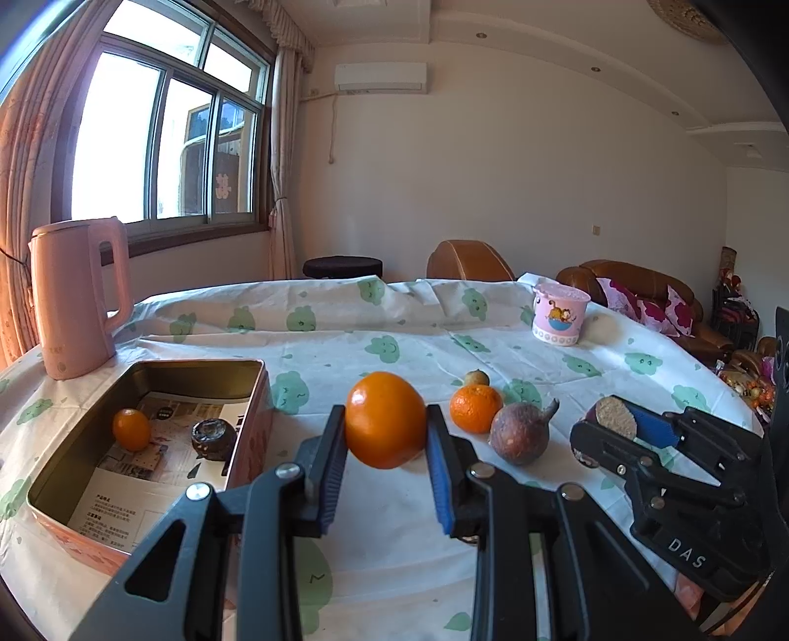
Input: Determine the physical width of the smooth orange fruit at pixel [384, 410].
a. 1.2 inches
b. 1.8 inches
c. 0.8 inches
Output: a
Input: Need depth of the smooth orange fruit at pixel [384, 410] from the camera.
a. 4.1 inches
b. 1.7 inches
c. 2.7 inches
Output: a
